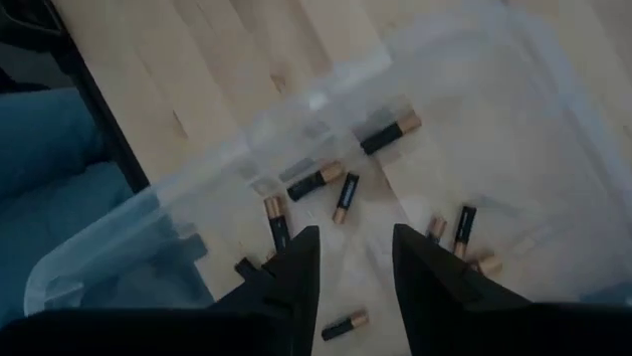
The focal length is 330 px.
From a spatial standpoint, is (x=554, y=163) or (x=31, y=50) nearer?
(x=554, y=163)

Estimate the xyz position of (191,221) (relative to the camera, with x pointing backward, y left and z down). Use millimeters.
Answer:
(-298, 113, 40)

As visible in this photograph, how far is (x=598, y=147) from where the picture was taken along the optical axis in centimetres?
23.2

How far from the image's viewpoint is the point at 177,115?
28.9 centimetres

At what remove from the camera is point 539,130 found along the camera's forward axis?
0.238m

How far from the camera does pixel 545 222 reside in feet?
0.799

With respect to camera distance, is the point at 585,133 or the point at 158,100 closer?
the point at 585,133

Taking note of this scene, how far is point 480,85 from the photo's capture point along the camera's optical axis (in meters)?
0.242

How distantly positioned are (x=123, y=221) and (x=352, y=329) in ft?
0.675

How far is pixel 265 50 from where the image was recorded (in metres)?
0.269

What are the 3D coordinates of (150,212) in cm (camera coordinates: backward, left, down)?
(-13.8, 7.0, 1.5)

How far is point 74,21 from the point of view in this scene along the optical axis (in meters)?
0.297

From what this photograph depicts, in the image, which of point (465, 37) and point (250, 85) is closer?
point (465, 37)

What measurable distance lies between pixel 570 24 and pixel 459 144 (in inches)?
4.36

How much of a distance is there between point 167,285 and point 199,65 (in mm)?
202

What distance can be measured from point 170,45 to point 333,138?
0.164 meters

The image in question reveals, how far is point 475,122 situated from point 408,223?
3.69 inches

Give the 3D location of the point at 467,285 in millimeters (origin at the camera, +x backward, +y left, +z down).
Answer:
(-63, -30, 21)

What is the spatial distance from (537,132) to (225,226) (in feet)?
0.862

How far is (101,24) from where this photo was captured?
0.960ft

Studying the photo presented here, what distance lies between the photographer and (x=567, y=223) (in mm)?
241
